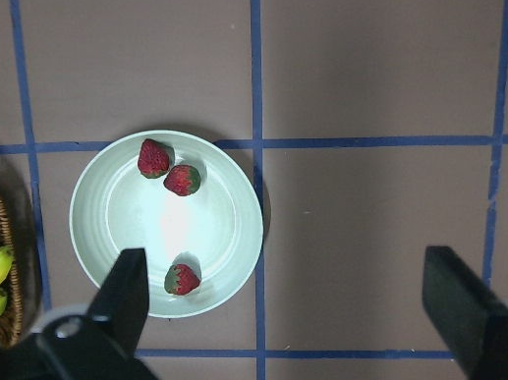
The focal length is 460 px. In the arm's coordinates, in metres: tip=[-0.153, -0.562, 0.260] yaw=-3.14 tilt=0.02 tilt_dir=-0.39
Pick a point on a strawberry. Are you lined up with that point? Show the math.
Strawberry: pixel (152, 164)
Where the gripper would land: (276, 120)
Gap right in the picture ~ -0.121 m
Gap up in the picture ~ -0.038 m
Picture right, in the arm's axes = (cos(yaw), sin(yaw)) = (cos(-3.14), sin(-3.14)) = (-1.000, -0.002)
Picture up, in the arm's axes = (-sin(yaw), cos(yaw)) = (0.002, -1.000)
Move = gap right * picture right + gap up * picture up = -0.121 * (-1.000, -0.002) + (-0.038) * (0.002, -1.000) = (0.121, 0.038) m
Goal = tip + move = (-0.153, -0.562) + (0.121, 0.038) = (-0.032, -0.524) m
Distance to move = sqrt(0.121**2 + 0.038**2) = 0.127 m
Lined up (within 0.02 m)? 0.127 >= 0.02, so no
